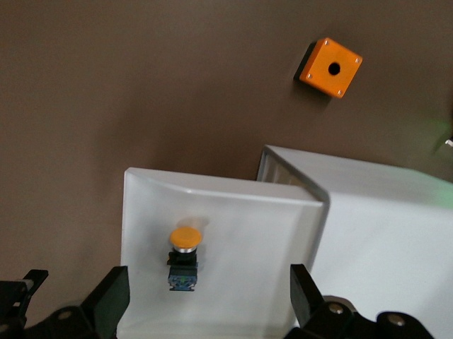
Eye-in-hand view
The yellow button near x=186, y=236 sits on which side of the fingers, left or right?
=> It's left for the yellow button near x=186, y=236.
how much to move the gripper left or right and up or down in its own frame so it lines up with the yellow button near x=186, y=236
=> You'd move 0.036 m left and 0.035 m down.
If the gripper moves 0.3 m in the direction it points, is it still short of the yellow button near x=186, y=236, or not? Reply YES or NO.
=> NO.
